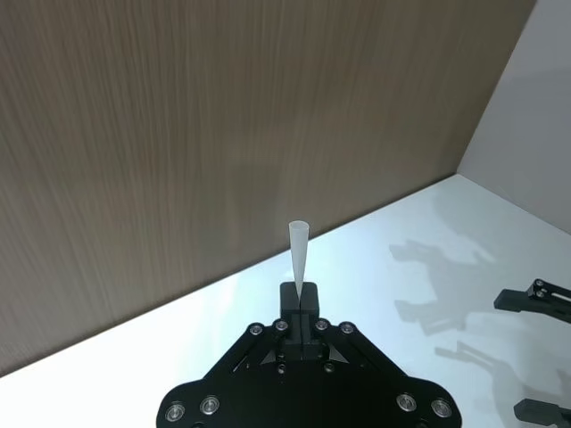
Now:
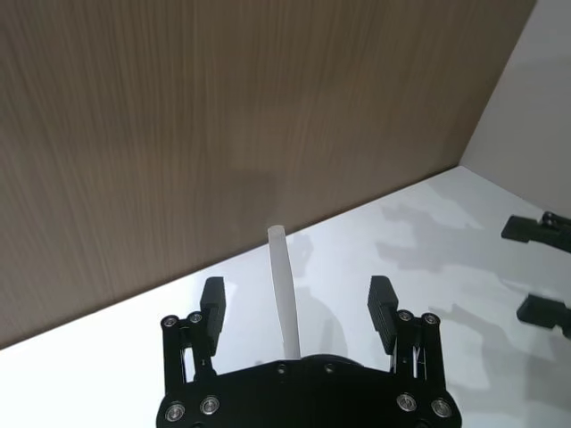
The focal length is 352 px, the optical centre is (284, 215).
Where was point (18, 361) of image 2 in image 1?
[19, 387]
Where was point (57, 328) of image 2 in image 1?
[58, 352]
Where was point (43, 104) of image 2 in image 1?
[37, 141]
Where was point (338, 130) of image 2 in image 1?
[333, 146]
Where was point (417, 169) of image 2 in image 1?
[416, 179]
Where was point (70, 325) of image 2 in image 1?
[70, 349]
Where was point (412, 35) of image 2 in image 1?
[405, 50]
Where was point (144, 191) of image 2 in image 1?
[140, 216]
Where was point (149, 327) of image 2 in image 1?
[149, 349]
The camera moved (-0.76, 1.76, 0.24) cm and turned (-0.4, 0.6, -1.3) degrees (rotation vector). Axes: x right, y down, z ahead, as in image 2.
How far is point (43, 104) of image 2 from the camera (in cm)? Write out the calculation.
Same point in image 1: (37, 141)
Lens distortion: small
With the camera's turn undone = (37, 141) rotated by (0.4, -0.6, 1.3) degrees = (33, 132)
Disparity in y = 132 - 104 = 28 px
Pixels from centre = 132 - 215 = -83 px
Depth = (focal length · move down - pixels from centre · move ahead) / disparity = (352 · 1.76 - (-83) · 0.24) / 28 = (619.52 - (-19.92)) / 28 = 639.44 / 28 = 22.8 cm
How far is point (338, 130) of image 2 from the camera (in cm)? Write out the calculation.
Same point in image 1: (333, 146)
Lens distortion: small
With the camera's turn undone = (333, 146) rotated by (0.4, -0.6, 1.3) degrees = (331, 145)
Disparity in y = 145 - 130 = 15 px
Pixels from centre = 145 - 215 = -70 px
Depth = (focal length · move down - pixels from centre · move ahead) / disparity = (352 · 1.76 - (-70) · 0.24) / 15 = (619.52 - (-16.8)) / 15 = 636.32 / 15 = 42.4 cm
